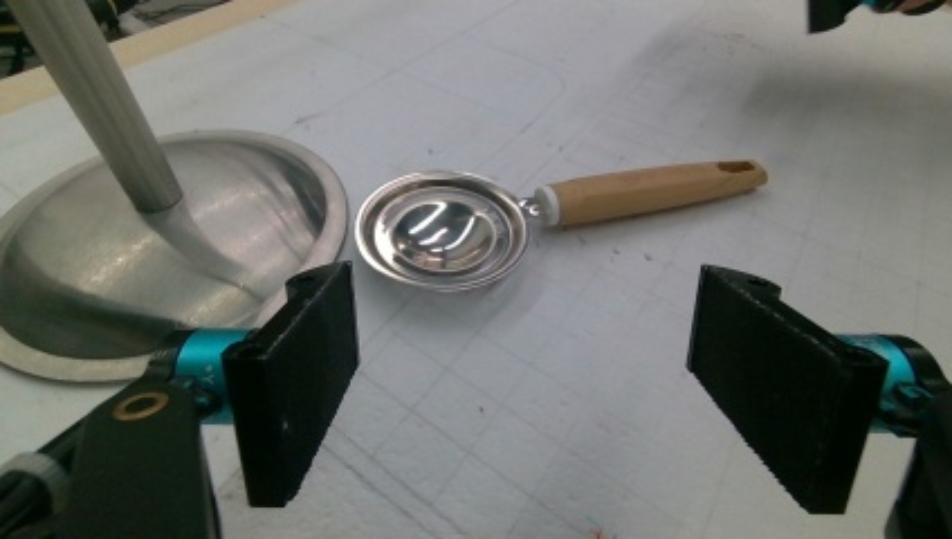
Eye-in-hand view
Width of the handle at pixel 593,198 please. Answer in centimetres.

about 1.9 centimetres

